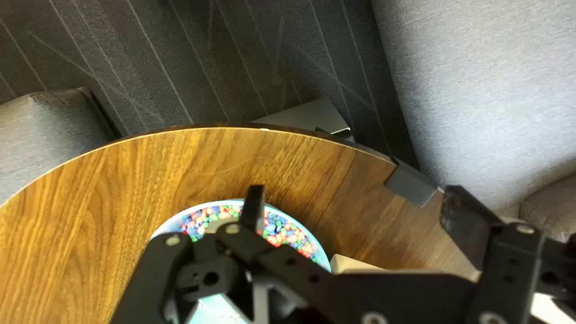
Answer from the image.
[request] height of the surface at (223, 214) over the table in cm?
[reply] It's 4.5 centimeters up.
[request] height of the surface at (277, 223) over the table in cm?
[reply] It's 4.7 centimeters up.
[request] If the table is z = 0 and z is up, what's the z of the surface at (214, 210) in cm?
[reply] It's 4.5 centimeters up.
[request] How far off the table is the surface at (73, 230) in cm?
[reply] It's 0.0 centimeters up.
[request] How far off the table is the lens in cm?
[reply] The camera is at 30.9 centimeters.
